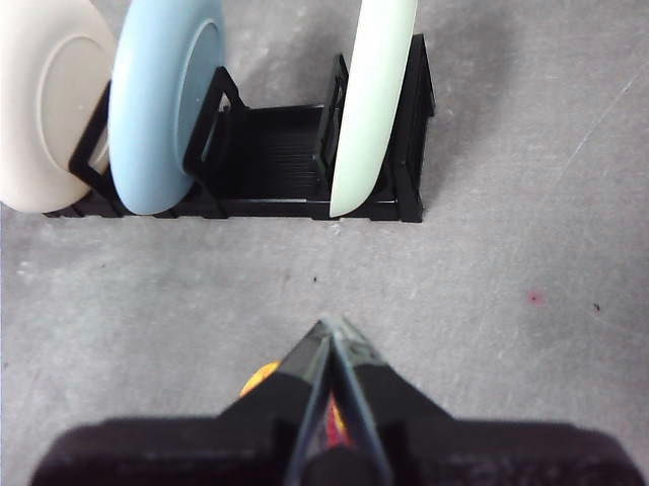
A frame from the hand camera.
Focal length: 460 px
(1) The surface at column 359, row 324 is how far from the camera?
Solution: 33.7 centimeters or so.
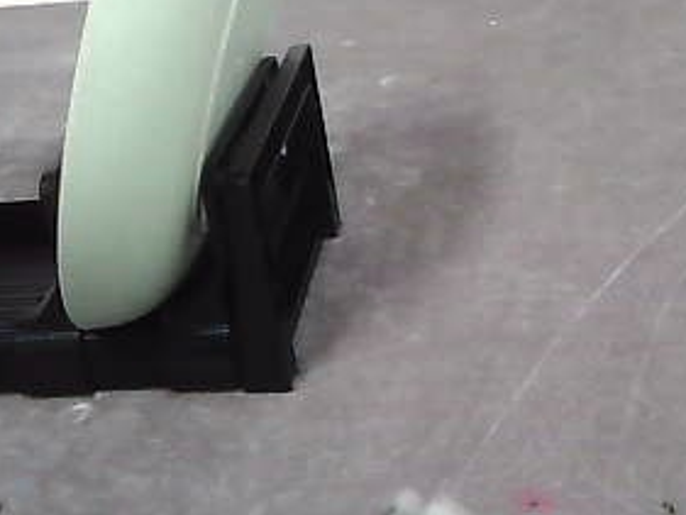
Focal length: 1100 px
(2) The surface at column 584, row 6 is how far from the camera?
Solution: 65.2 centimeters or so.
